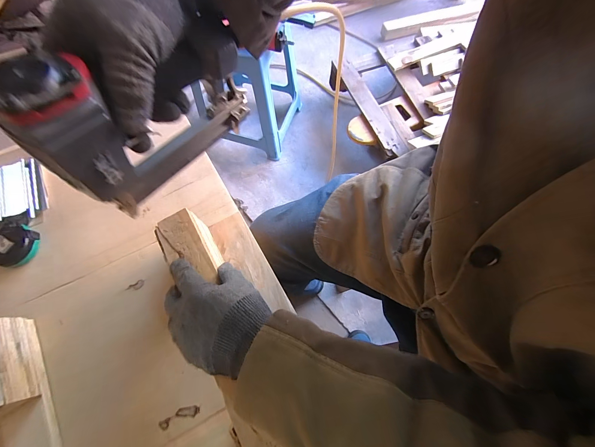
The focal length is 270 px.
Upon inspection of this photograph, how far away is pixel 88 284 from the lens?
0.44m

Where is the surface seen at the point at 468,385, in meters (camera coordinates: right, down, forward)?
(0.139, 0.131, 0.216)

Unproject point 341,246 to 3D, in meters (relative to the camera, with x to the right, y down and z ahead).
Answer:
(0.080, 0.042, 0.490)

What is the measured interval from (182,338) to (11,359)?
29.3 cm

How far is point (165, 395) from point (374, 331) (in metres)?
0.76

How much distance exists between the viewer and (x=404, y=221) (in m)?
0.42

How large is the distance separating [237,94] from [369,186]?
0.895ft

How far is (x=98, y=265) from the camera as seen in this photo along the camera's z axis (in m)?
0.45

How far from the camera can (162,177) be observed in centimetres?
31.2

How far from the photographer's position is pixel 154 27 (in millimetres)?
187

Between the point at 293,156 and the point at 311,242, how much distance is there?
78.8 centimetres

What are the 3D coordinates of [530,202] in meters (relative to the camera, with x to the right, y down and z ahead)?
(0.161, -0.014, 0.183)

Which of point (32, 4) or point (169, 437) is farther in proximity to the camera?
point (32, 4)

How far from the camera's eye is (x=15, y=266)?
1.448 ft

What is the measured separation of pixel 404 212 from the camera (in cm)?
42.2

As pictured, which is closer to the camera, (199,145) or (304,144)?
(199,145)

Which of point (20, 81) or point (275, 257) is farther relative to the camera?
point (275, 257)

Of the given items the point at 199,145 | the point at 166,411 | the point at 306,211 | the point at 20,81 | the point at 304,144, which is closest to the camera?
the point at 20,81

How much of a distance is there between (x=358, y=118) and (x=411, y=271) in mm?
888

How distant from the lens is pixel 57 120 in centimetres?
16.8

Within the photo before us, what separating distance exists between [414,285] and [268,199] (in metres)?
0.87

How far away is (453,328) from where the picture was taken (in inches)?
13.36

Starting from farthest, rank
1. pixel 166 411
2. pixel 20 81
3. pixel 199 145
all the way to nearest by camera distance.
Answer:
pixel 166 411, pixel 199 145, pixel 20 81
